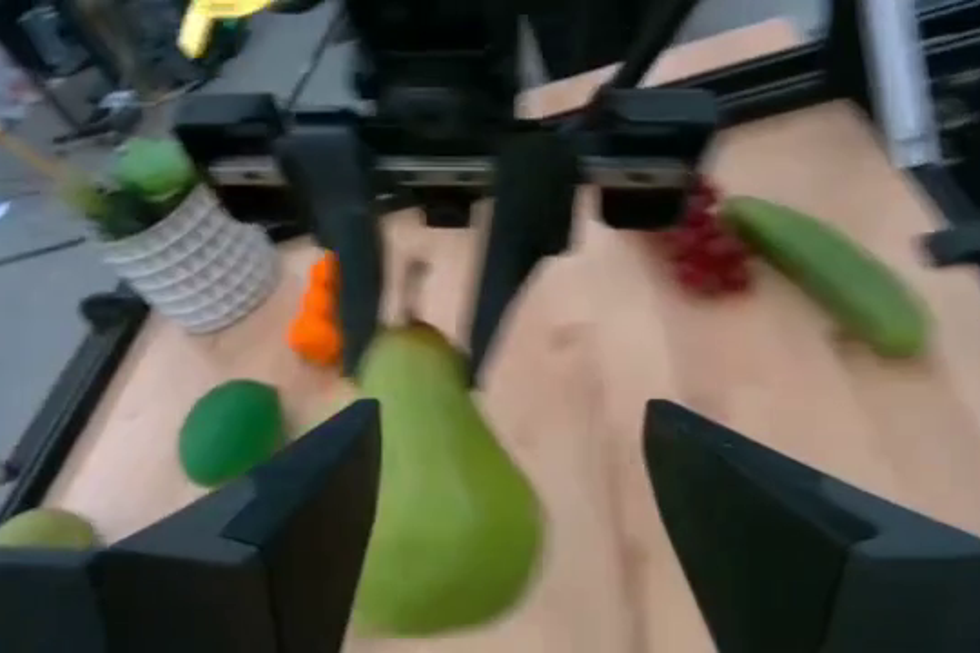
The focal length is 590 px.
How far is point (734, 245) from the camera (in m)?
0.408
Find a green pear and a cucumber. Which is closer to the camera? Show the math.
Green pear: at (458, 532), depth ~ 14.0 cm
Cucumber: at (844, 278), depth ~ 35.0 cm
Depths: 14.0 < 35.0
Answer: green pear
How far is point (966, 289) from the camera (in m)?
0.352
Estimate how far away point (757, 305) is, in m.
0.396
